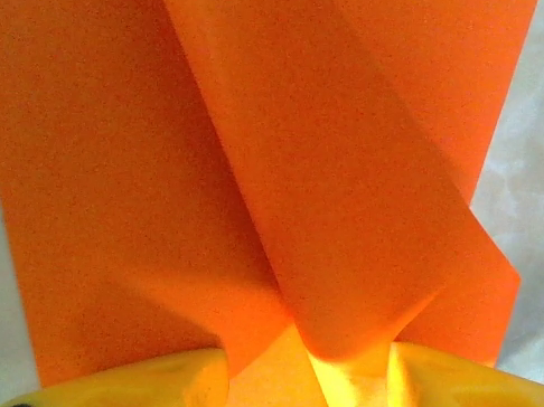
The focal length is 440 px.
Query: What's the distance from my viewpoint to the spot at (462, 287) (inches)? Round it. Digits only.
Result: 4
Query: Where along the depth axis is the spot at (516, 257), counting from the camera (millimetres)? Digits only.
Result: 144
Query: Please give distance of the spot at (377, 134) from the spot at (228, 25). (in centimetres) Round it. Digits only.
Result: 4
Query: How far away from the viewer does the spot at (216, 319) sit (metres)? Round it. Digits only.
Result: 0.08
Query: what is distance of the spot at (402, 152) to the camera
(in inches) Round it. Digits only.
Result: 4
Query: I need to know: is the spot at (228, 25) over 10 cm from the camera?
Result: nope
